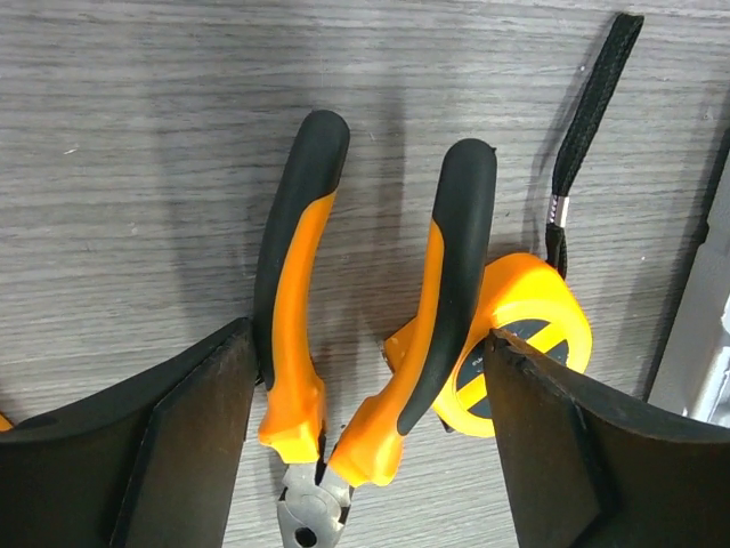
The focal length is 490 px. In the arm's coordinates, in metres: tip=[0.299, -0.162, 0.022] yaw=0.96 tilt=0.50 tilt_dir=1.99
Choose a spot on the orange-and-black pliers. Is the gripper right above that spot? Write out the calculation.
Orange-and-black pliers: at (366, 456)
Where the gripper would land: (358, 316)
Offset right in the picture ≈ -0.005 m
Offset up in the picture ≈ -0.027 m
Picture right, in the arm's axes = (cos(yaw), sin(yaw)) = (cos(0.96), sin(0.96)) = (0.574, 0.819)
Picture up, in the arm's axes = (-sin(yaw), cos(yaw)) = (-0.819, 0.574)
Move = offset right × picture right + offset up × picture up = -0.005 × (0.574, 0.819) + (-0.027) × (-0.819, 0.574) = (0.019, -0.020) m
Goal = tip + move = (0.299, -0.162) + (0.019, -0.020) = (0.318, -0.182) m
Distance to move = √(0.019² + (-0.020)²) = 0.028 m
Lined up (within 0.02 m)? 0.028 ≥ 0.02, so no
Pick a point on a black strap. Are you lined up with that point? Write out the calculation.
Black strap: at (618, 45)
Where the gripper would land: (358, 316)
Offset right in the picture ≈ 0.074 m
Offset up in the picture ≈ 0.080 m
Picture right, in the arm's axes = (cos(yaw), sin(yaw)) = (cos(0.96), sin(0.96)) = (0.574, 0.819)
Picture up, in the arm's axes = (-sin(yaw), cos(yaw)) = (-0.819, 0.574)
Move = offset right × picture right + offset up × picture up = 0.074 × (0.574, 0.819) + 0.080 × (-0.819, 0.574) = (-0.023, 0.107) m
Goal = tip + move = (0.299, -0.162) + (-0.023, 0.107) = (0.276, -0.055) m
Distance to move = √((-0.023)² + 0.107²) = 0.109 m
Lined up (within 0.02 m)? 0.109 ≥ 0.02, so no
